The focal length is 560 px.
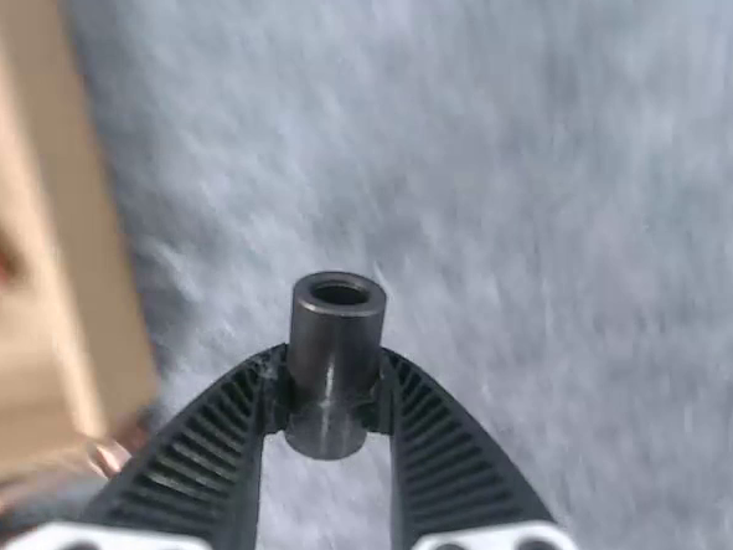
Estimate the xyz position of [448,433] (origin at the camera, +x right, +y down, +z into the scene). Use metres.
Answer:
(0.015, 0.028, 0.099)

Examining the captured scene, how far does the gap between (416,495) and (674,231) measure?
0.373 feet

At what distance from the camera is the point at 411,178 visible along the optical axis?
6.26 inches

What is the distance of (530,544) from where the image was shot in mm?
77

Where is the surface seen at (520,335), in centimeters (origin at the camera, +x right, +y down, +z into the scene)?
(4.4, 1.8, 16.1)

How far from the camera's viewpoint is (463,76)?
156 millimetres

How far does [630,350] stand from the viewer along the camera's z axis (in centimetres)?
16.0

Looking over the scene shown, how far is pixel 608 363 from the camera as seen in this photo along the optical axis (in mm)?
160

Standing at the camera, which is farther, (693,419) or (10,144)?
(693,419)

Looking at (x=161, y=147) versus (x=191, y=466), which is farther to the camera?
(x=161, y=147)

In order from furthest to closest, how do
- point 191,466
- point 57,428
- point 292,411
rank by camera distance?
point 57,428, point 292,411, point 191,466

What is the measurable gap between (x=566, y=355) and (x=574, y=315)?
12 mm

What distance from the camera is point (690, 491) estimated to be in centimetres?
16.2

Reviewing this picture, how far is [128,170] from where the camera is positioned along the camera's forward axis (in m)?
0.165

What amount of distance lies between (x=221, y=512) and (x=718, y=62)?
165 millimetres

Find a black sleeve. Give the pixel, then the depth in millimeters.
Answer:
[334,348], 107 millimeters

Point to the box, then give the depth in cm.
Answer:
(26, 286), 16.7 cm

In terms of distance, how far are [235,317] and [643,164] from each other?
12.4cm

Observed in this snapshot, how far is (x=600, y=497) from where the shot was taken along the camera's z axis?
16.4cm
